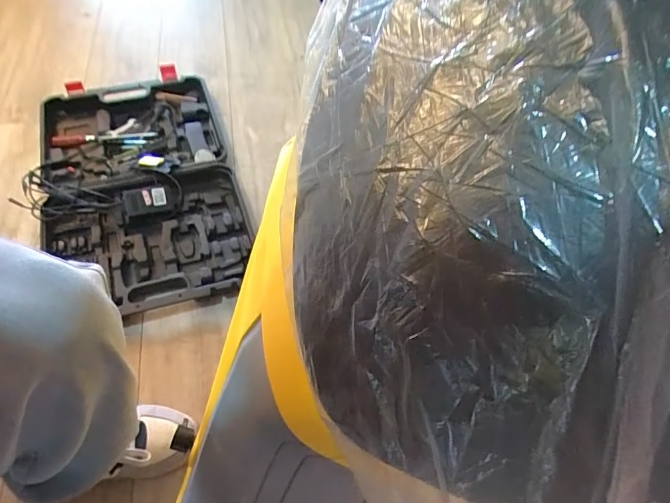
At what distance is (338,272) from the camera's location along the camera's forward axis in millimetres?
150

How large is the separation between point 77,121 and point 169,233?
39.2cm

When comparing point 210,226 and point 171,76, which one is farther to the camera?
point 171,76

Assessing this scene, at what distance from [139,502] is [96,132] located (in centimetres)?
78.0

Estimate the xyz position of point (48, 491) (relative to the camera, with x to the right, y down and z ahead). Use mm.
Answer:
(-372, 312, 527)

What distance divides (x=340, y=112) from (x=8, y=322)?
24.7 centimetres

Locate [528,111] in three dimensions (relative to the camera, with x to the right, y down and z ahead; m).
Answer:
(0.049, -0.036, 0.116)

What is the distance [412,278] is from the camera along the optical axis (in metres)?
0.127

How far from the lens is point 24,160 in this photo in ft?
2.959

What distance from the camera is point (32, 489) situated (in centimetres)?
52.4

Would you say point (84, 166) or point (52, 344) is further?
point (84, 166)

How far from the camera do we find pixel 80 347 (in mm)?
285

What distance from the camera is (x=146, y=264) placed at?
83.5 cm

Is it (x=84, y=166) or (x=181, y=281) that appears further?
(x=84, y=166)

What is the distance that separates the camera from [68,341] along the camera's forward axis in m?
0.274

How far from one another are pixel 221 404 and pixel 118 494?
14.94 inches

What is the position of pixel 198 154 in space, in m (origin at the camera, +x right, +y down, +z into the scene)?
(-0.315, -0.224, 0.968)

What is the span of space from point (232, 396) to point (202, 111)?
77.1 centimetres

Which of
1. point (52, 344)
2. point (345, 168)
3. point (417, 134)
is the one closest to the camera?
point (417, 134)

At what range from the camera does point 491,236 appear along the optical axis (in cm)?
11.7

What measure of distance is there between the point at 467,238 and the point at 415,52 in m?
0.069

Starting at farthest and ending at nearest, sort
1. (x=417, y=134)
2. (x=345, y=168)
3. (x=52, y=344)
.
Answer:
(x=52, y=344), (x=345, y=168), (x=417, y=134)

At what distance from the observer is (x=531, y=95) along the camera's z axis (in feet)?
0.377
